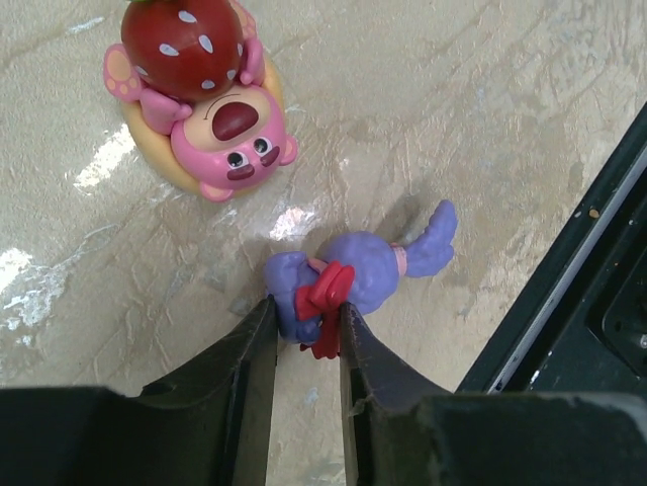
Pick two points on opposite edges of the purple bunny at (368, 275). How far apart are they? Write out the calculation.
Real size ≈ 3.0 cm
Edge pixels: (355, 232), (379, 307)
Size in pixels = √((379 − 355)² + (307 − 232)²) = 79 px
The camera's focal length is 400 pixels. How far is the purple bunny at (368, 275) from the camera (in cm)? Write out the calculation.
Depth = focal length × real size / size in pixels = 400 × 3.0 / 79 = 15.2 cm
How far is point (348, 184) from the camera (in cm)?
17.2
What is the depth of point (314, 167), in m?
0.165
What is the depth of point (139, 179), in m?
0.141
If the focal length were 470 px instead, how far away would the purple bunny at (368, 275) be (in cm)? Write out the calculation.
Depth = focal length × real size / size in pixels = 470 × 3.0 / 79 = 17.8 cm
